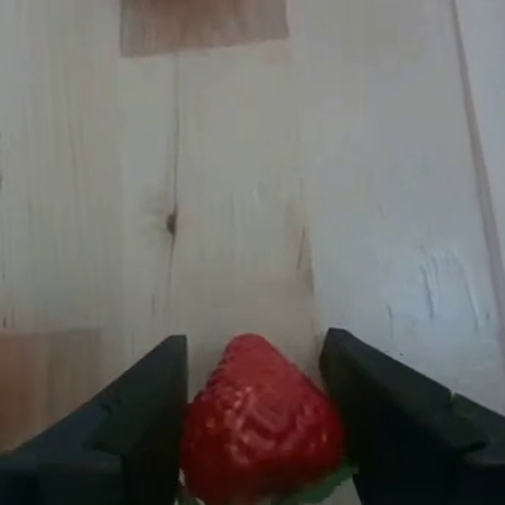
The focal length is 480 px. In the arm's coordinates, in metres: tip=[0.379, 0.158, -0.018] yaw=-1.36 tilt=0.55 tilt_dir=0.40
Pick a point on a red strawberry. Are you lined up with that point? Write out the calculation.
Red strawberry: pixel (258, 422)
Where the gripper would land: (259, 351)
Gap right in the picture ≈ 0.000 m
Gap up in the picture ≈ -0.012 m
Picture right, in the arm's axes = (cos(yaw), sin(yaw)) = (cos(-1.36), sin(-1.36)) = (0.209, -0.978)
Picture up, in the arm's axes = (-sin(yaw), cos(yaw)) = (0.978, 0.209)
Move = gap right * picture right + gap up * picture up = 0.000 * (0.209, -0.978) + (-0.012) * (0.978, 0.209) = (-0.012, -0.003) m
Target = tip + move = (0.379, 0.158) + (-0.012, -0.003) = (0.367, 0.155) m
Distance to move = sqrt((-0.012)^2 + (-0.003)^2) = 0.012 m
Lined up (within 0.02 m)? 0.012 < 0.02, so yes
